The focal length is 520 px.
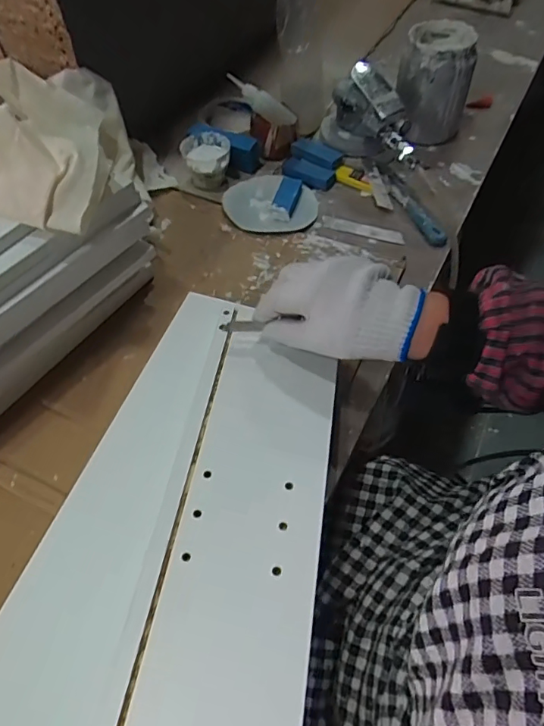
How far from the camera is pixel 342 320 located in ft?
1.315

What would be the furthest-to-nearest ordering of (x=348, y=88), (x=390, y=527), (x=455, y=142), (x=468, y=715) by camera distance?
(x=455, y=142) → (x=348, y=88) → (x=390, y=527) → (x=468, y=715)

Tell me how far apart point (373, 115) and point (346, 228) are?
151 mm

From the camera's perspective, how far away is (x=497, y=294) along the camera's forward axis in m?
0.386

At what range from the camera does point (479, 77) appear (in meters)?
0.795

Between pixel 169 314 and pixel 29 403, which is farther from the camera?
pixel 169 314

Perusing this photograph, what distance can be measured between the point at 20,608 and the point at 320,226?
50.1 centimetres

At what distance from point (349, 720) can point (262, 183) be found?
1.946 feet

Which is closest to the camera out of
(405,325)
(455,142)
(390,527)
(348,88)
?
(405,325)

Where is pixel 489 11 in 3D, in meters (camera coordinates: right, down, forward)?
(0.413, -0.669, 0.986)

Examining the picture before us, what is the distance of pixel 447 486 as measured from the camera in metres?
0.514

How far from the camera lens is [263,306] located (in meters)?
0.453

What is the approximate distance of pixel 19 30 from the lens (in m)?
0.593

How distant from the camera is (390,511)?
0.466 metres

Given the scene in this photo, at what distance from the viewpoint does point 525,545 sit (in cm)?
22.9

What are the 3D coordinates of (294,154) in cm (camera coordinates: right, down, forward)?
(3.1, -28.5, 70.7)

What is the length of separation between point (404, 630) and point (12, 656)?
0.279m

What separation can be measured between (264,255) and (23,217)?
27.1 centimetres

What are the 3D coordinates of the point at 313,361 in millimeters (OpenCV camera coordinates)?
(37, -2, 469)

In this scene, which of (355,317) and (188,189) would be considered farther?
(188,189)

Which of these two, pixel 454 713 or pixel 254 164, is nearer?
pixel 454 713

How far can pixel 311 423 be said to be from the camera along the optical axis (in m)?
0.434

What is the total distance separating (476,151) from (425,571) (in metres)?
0.590
